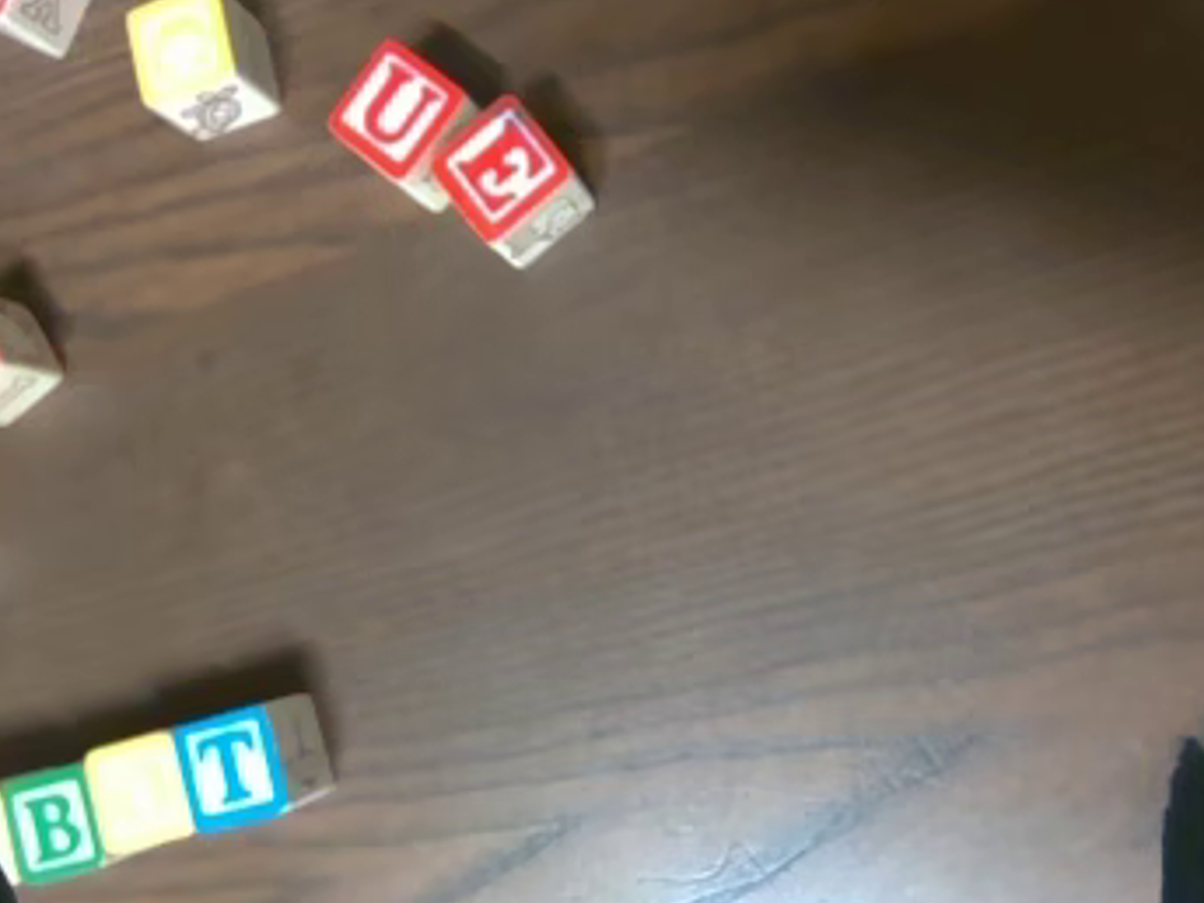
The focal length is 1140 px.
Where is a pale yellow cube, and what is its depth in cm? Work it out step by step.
Pixel: (141, 806)
Edges: (124, 744), (154, 845)
Size in pixels = √((154 - 124)² + (845 - 744)²) = 105 px
True size ≈ 2.9 cm
Distance from the camera = focal length · true size / size in pixels = 1140 · 2.9 / 105 = 31.5 cm
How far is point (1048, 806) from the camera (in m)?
0.292
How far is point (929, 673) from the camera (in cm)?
30.0
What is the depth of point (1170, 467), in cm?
28.8
